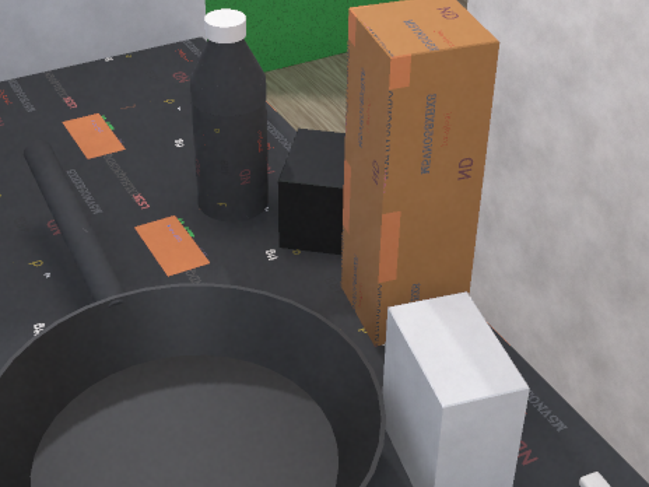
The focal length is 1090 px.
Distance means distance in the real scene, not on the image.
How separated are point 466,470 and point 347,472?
0.073 metres

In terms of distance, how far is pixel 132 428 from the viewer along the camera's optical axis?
68.4 cm

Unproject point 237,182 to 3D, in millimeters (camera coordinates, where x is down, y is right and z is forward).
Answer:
(-47, -68, 846)

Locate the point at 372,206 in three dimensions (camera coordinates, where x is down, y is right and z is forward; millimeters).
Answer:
(-24, 31, 699)

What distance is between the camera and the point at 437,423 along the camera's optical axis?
59.0cm

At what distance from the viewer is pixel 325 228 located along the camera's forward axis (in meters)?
0.822

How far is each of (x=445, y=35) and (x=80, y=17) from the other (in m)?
0.534

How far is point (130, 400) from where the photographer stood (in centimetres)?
70.4

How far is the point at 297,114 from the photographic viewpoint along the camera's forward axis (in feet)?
7.448

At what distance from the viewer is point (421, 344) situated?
2.015 feet

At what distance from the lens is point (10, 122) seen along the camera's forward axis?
98.5 centimetres

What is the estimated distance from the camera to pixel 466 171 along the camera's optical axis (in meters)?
0.687

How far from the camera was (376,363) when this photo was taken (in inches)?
29.15

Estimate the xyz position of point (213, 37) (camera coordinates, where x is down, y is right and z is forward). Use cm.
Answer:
(-15.0, -8.1, 78.8)
